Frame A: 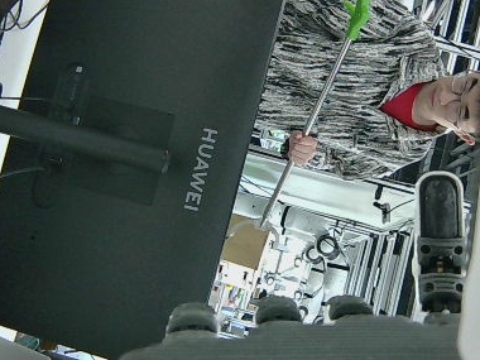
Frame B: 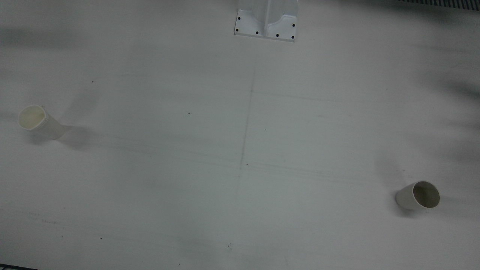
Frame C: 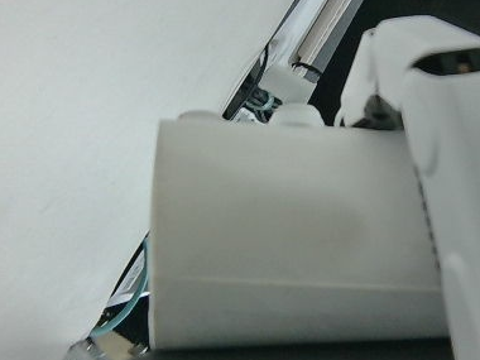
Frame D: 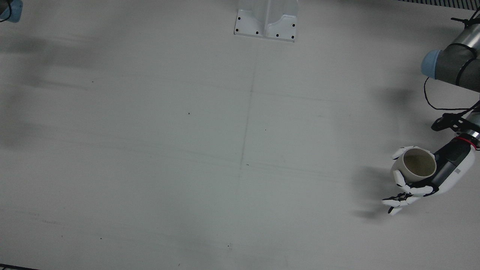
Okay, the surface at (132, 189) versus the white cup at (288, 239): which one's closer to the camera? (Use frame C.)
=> white cup at (288, 239)
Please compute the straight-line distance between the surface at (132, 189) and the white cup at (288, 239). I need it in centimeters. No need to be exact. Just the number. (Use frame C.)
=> 39
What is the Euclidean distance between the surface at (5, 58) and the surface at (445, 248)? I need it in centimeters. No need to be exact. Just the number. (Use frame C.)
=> 23
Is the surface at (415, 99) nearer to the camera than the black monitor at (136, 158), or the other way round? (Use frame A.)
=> black monitor at (136, 158)
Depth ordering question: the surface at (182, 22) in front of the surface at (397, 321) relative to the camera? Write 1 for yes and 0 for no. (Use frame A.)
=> 0
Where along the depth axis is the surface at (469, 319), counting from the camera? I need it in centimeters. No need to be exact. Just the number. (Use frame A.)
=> 10
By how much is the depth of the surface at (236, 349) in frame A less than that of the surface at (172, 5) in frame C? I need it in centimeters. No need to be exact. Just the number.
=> 26
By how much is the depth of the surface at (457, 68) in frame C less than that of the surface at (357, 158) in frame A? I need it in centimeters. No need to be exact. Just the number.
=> 168
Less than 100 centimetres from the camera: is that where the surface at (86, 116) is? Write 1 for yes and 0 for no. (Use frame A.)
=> 1
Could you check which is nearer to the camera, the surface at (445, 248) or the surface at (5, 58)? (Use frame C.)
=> surface at (445, 248)
